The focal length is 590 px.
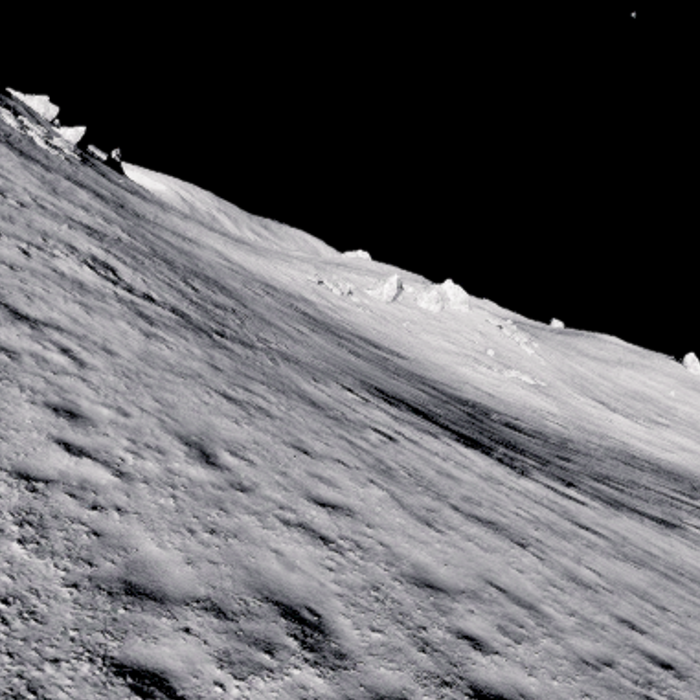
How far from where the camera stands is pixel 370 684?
5516 millimetres

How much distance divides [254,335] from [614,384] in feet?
163

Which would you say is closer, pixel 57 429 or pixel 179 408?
pixel 57 429

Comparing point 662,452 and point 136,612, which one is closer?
point 136,612

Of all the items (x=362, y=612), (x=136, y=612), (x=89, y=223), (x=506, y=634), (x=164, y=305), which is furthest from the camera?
(x=89, y=223)

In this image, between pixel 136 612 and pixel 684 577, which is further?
pixel 684 577

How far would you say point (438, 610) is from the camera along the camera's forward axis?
739 cm

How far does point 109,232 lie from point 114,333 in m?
15.0

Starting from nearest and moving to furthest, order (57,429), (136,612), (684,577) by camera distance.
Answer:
(136,612), (57,429), (684,577)

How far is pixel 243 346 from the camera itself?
17.9 meters

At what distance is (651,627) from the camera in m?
9.56

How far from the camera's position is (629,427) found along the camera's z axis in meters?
44.9

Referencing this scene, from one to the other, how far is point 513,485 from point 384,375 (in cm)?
1075

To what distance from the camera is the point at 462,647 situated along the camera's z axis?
6751 millimetres

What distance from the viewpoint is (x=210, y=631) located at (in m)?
5.47

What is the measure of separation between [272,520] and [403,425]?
911 centimetres

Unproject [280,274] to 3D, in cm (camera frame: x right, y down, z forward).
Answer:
(-512, -538, 4574)

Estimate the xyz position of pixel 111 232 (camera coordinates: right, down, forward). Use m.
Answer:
(-10.35, -4.93, 27.16)

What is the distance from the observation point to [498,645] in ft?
23.3

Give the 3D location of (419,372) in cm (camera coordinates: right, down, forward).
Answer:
(419, 146, 3447)

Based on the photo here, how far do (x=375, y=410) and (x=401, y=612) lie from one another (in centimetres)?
1024

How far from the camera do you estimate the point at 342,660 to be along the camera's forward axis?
573 cm

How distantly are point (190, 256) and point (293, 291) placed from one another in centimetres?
946
